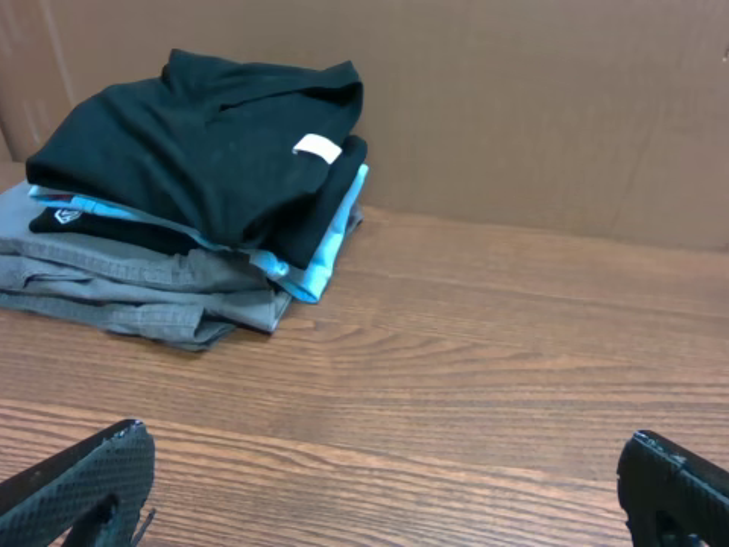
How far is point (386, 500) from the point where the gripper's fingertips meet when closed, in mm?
199

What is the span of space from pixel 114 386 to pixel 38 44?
457 mm

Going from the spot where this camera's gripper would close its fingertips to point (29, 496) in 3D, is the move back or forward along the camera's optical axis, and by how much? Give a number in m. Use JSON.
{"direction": "back", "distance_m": 0.029}

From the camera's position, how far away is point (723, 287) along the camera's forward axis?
0.503 metres

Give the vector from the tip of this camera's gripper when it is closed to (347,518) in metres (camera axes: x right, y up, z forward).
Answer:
(-0.013, -0.096, 0.166)

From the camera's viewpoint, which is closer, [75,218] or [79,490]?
[79,490]

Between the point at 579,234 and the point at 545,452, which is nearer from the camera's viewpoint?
the point at 545,452

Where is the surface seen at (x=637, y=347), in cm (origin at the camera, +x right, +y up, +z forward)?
(23.2, -6.3, 40.5)

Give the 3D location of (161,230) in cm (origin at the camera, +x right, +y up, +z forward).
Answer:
(-15.3, 3.3, 38.1)

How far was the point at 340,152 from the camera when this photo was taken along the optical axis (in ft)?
1.348

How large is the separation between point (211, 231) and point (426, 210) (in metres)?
0.337

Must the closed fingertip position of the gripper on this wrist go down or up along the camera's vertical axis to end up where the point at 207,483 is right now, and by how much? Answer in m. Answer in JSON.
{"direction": "down", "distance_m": 0.082}

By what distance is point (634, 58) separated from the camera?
490mm

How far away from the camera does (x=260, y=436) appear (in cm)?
30.4

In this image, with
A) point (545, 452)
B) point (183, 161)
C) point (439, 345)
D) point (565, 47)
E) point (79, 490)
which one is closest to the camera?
point (79, 490)

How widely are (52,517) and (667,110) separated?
0.612 metres

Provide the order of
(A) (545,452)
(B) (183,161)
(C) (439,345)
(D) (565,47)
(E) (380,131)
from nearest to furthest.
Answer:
(A) (545,452), (B) (183,161), (C) (439,345), (D) (565,47), (E) (380,131)

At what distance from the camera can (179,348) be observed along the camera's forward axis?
36.6 centimetres

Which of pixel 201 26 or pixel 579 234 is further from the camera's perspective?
pixel 579 234

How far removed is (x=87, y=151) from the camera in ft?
1.166

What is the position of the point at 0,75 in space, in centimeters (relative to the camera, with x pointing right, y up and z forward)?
(-42.8, 23.4, 60.0)

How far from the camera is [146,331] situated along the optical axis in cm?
35.8

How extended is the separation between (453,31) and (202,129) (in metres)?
0.282

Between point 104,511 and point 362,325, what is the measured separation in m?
0.326

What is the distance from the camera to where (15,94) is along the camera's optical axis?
611 mm

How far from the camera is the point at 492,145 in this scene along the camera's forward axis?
21.92 inches

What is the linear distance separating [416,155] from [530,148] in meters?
0.130
